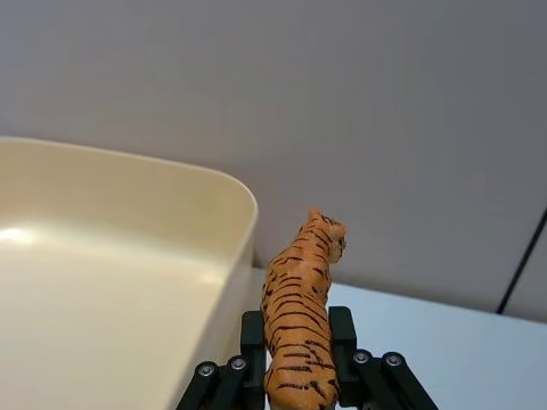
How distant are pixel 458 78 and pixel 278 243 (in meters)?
0.178

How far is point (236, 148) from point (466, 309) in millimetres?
218

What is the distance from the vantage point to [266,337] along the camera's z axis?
155mm

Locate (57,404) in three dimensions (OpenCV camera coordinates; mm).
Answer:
(-126, 117, 259)

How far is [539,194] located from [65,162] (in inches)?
13.25

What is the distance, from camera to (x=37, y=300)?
1.050 feet

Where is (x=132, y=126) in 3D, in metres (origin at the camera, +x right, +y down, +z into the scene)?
(-0.103, -0.057, 0.335)

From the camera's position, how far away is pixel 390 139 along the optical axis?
29.0 cm

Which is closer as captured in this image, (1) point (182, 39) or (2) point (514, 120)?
(2) point (514, 120)

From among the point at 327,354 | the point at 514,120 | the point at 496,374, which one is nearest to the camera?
the point at 327,354

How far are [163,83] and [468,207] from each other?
22.4cm

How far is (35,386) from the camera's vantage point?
267mm

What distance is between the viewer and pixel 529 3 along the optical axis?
0.233 m

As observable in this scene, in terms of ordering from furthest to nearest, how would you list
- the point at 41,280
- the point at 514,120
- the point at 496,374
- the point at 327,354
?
the point at 41,280, the point at 496,374, the point at 514,120, the point at 327,354

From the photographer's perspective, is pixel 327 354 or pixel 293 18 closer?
pixel 327 354

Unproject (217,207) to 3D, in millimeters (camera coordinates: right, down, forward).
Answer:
(-41, 2, 331)

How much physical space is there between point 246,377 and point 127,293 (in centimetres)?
21.1

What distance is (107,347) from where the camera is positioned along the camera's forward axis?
291mm

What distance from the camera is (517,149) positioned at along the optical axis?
27.2 cm

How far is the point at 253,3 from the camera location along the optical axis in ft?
0.881

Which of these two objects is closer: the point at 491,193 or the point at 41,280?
the point at 491,193

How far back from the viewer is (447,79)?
262 millimetres

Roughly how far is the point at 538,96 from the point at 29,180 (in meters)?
0.364
